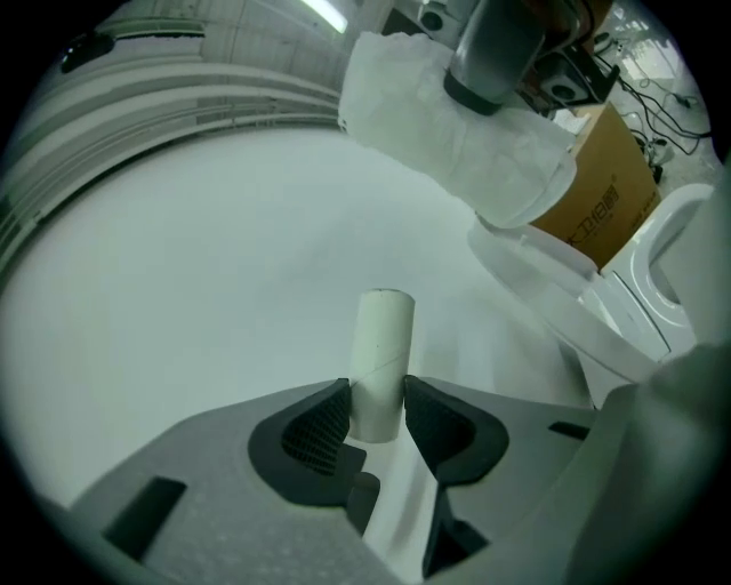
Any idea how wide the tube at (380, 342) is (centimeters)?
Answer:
3.6 centimeters
